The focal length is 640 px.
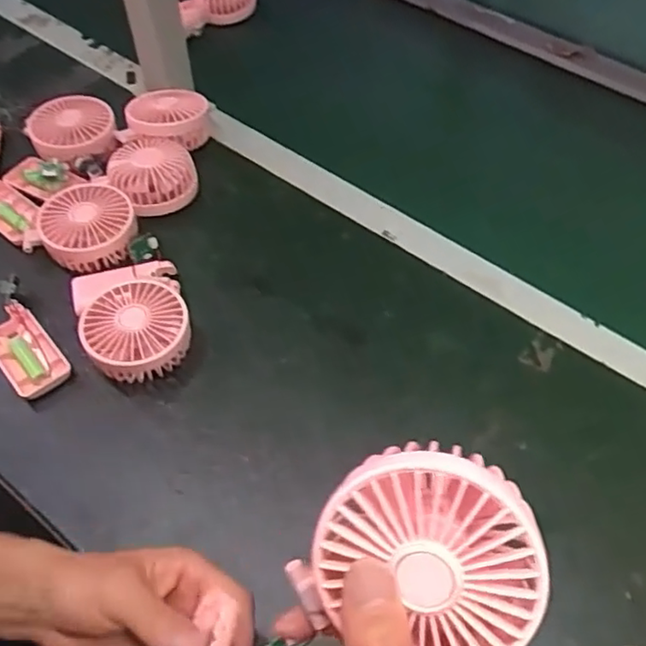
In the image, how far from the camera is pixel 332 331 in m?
0.593

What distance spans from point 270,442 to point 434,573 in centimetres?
29.6

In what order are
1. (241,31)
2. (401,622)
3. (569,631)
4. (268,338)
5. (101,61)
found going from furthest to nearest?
(241,31) > (101,61) > (268,338) > (569,631) > (401,622)

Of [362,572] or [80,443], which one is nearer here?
[362,572]

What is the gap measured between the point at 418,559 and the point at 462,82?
0.884 metres

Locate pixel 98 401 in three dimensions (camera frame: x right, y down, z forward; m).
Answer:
(-0.190, 0.066, 0.545)

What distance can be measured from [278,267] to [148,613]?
35.5 cm

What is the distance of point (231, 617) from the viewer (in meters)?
0.341

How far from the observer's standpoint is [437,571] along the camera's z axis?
0.240 metres

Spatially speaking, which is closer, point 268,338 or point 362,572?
point 362,572

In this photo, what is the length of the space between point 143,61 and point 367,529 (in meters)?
0.734

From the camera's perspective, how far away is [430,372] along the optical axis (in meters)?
0.566

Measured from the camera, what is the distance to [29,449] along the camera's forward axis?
20.27 inches

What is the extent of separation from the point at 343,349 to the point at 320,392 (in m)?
0.050

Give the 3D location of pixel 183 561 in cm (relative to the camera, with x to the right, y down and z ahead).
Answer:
(-8.4, 14.4, 38.8)

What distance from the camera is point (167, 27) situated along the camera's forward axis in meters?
0.732

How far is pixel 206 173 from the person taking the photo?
69.4 cm

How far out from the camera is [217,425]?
53.2 centimetres

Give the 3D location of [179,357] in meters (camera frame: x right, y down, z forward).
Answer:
(-0.125, 0.030, 0.560)

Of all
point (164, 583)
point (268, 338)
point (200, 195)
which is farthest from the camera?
point (200, 195)

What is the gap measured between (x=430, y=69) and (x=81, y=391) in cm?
71.2

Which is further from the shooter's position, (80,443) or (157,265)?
(157,265)

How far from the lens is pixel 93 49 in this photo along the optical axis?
2.720ft
